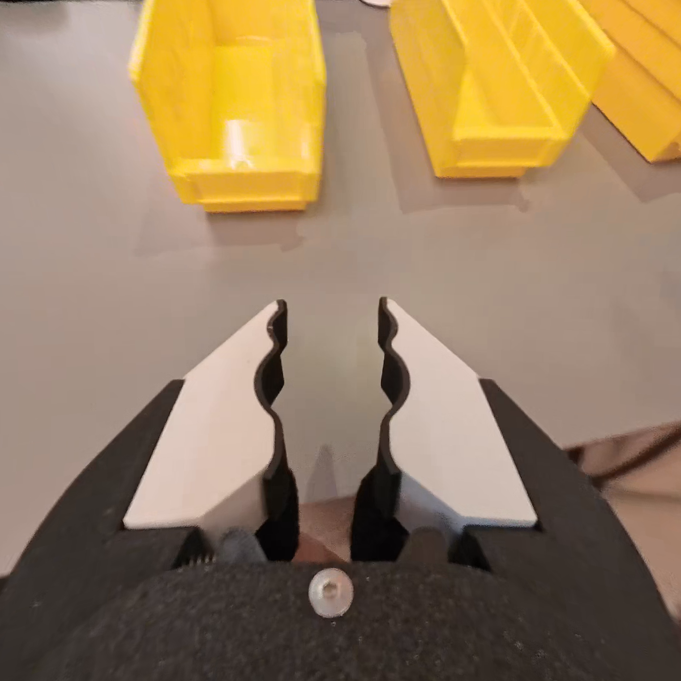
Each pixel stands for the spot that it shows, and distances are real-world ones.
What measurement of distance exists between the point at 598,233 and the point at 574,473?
317mm

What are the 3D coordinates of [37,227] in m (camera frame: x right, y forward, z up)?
(-0.227, 0.268, 0.084)

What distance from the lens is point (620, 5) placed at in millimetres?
338

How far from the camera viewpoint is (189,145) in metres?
0.265

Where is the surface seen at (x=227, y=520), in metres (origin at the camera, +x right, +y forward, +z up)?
(-0.020, 0.064, -0.032)

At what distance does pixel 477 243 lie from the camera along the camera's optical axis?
294 mm

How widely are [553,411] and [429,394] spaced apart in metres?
0.186

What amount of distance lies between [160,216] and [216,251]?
0.188ft

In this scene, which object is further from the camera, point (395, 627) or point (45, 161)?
point (45, 161)

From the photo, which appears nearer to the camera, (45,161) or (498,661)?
(498,661)

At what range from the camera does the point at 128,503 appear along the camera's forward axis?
0.211ft

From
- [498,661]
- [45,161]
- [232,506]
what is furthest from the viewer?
[45,161]

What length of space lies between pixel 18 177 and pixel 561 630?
1.355ft

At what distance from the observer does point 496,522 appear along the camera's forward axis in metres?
0.063

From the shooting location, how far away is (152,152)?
313mm

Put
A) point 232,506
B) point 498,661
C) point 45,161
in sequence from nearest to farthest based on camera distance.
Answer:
point 498,661 → point 232,506 → point 45,161

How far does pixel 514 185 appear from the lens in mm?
328

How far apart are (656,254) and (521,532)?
0.349 meters

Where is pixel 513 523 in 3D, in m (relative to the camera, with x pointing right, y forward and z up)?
(0.030, 0.062, -0.032)

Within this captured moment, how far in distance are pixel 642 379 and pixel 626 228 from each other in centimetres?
14.6

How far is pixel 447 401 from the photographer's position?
0.088 meters

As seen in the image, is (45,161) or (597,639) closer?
(597,639)

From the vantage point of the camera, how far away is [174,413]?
0.273 feet
